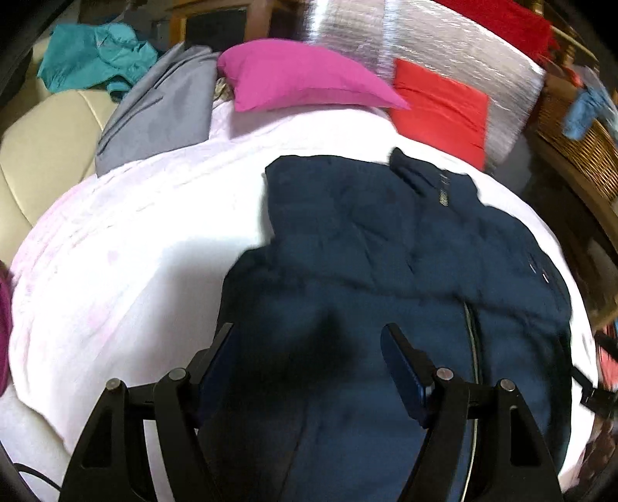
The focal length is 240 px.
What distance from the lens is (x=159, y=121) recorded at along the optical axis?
1.152ft

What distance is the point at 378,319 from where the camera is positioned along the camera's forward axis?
0.187 m

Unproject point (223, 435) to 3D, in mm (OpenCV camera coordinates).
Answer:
(-56, 112, 119)

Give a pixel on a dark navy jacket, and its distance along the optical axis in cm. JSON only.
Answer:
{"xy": [386, 239], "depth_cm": 20.2}

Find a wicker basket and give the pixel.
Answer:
(579, 142)

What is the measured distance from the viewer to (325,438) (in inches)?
4.97

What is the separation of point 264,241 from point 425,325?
0.179m

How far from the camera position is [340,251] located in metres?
0.193

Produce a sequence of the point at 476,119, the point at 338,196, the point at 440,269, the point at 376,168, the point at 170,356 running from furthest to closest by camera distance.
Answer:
the point at 476,119
the point at 376,168
the point at 338,196
the point at 440,269
the point at 170,356

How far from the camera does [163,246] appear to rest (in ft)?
0.727

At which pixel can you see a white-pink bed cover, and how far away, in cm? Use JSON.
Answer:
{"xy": [135, 251], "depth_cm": 21.2}

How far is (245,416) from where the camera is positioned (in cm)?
13.0

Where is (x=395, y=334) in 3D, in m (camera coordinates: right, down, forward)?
(0.038, 0.031, 0.096)

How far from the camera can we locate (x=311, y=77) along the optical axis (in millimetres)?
342

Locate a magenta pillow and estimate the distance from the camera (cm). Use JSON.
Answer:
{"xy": [301, 77], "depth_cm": 33.6}

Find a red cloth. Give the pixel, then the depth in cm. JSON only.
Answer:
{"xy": [440, 108], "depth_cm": 58.7}

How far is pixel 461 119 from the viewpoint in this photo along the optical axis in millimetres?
584

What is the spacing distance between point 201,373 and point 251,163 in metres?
0.333

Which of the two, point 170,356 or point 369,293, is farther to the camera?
point 369,293

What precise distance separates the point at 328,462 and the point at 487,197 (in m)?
0.606

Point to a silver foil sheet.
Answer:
[443, 50]

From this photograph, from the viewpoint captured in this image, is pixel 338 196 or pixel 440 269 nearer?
pixel 440 269

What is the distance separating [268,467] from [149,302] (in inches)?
6.74
